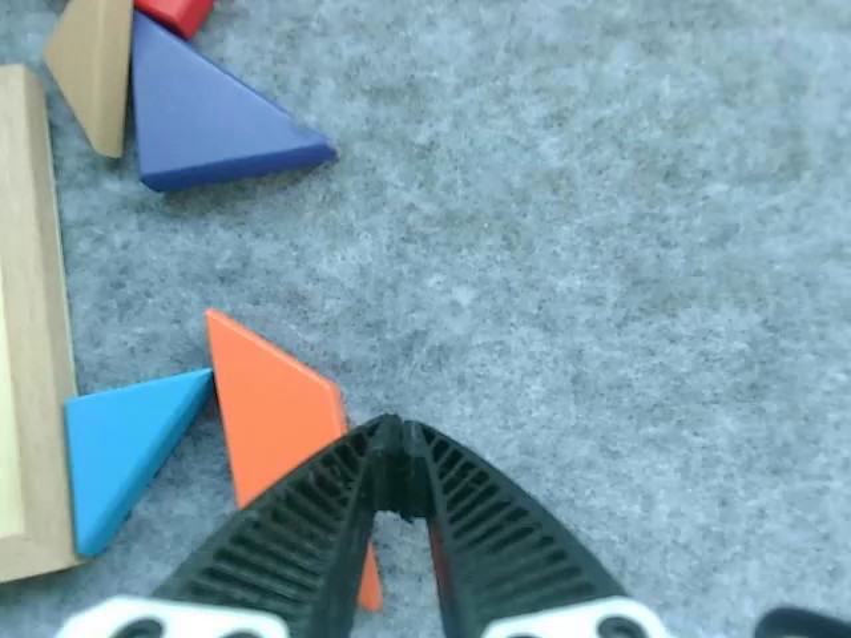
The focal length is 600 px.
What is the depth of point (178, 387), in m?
0.131
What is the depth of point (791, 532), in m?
0.131
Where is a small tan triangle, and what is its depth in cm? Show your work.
Location: (93, 55)
Endpoints: (50, 74), (128, 79)
Size in pixels = √((128 − 50)² + (79 − 74)²) = 78 px
Real size ≈ 2.0 cm
Depth = focal length × real size ÷ size in pixels = 600 × 2.0 ÷ 78 = 15.4 cm
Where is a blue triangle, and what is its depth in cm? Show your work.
Location: (121, 445)
Endpoints: (66, 407), (157, 471)
Size in pixels = √((157 − 66)² + (471 − 407)²) = 111 px
Real size ≈ 2.4 cm
Depth = focal length × real size ÷ size in pixels = 600 × 2.4 ÷ 111 = 13.0 cm
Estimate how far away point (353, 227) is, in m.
0.144
